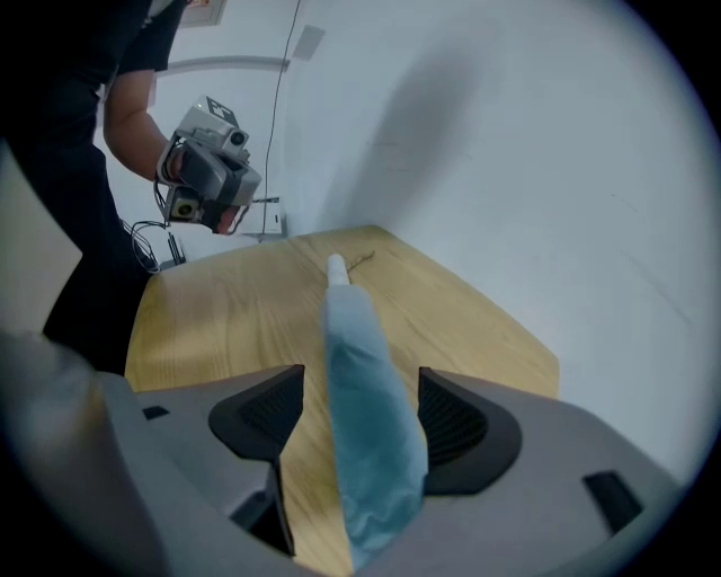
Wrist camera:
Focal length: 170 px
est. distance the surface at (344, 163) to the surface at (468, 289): 606 mm
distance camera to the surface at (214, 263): 273 mm
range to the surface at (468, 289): 341 mm
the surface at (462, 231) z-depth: 334 mm
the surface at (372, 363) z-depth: 132 mm
